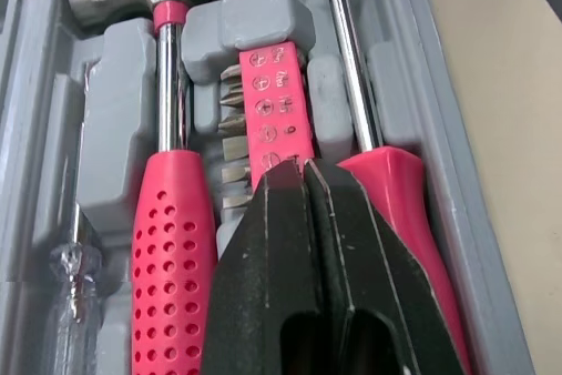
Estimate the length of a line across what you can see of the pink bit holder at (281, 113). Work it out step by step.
True size ≈ 1.6 cm
Opposite edges: (245, 117), (307, 111)
Size in pixels = √((307 - 245)² + (117 - 111)²) = 62 px
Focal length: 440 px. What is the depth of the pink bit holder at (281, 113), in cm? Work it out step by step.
Depth = focal length · true size / size in pixels = 440 · 1.6 / 62 = 11.4 cm
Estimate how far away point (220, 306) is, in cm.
5.9
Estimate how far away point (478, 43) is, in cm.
12.1
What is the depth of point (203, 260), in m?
0.11
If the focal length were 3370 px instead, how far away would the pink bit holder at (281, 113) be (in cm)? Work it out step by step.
Depth = focal length · true size / size in pixels = 3370 · 1.6 / 62 = 87.0 cm
